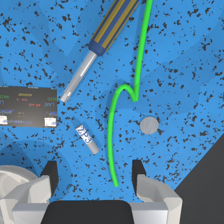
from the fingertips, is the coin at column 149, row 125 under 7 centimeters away no
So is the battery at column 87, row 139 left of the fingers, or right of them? left
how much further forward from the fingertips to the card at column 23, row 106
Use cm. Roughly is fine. about 7 centimeters
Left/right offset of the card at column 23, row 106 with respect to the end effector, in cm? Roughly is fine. left 10 centimeters
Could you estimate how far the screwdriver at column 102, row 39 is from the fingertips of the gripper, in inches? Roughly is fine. about 5 inches
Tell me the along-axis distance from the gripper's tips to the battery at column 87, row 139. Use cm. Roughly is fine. about 6 centimeters
